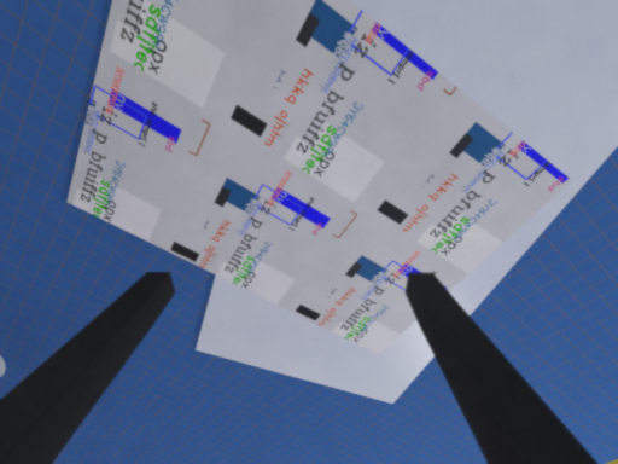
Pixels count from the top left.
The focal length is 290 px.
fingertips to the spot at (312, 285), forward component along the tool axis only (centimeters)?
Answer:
The approach-axis offset between the TCP and the spot at (312, 285) is 11 cm.
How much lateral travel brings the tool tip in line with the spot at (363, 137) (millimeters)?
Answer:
Relative to the jaws, the side-to-side position of the spot at (363, 137) is 41 mm right.
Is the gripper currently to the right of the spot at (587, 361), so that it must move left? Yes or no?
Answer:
No
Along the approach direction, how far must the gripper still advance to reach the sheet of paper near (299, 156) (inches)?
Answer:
The forward distance from the fingertips along the gripper's axis to the sheet of paper near (299, 156) is 4 in.
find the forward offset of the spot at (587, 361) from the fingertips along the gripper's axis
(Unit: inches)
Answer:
The forward distance from the fingertips along the gripper's axis to the spot at (587, 361) is 4 in.
